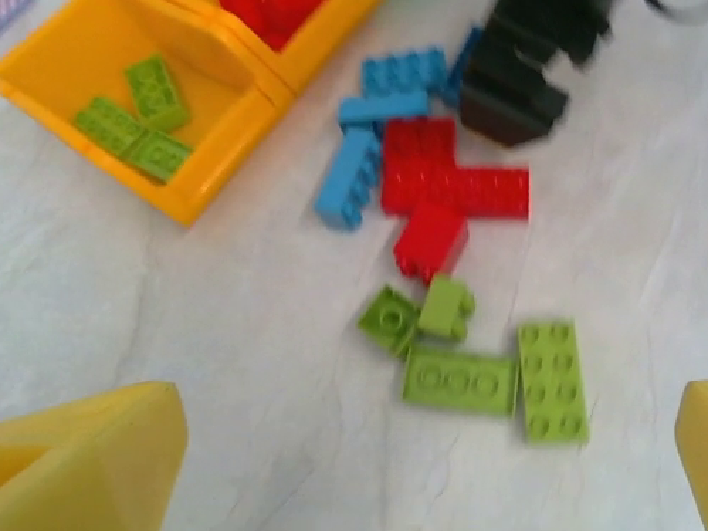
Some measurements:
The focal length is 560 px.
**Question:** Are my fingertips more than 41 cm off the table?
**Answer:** No.

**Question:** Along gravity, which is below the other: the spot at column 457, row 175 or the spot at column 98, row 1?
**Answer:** The spot at column 457, row 175.

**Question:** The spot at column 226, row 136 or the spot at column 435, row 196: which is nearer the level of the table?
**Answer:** The spot at column 435, row 196.

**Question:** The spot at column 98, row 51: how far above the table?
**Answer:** About 4.2 cm.

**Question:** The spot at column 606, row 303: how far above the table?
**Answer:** About 0.0 cm.

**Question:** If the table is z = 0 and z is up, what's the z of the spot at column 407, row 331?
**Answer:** About 1.8 cm.

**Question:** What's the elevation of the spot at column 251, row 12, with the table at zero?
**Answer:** About 2.8 cm.

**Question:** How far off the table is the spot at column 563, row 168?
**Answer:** About 0.0 cm.

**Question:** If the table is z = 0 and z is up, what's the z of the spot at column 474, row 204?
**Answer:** About 1.9 cm.

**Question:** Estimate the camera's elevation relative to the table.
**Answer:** About 33.5 cm.

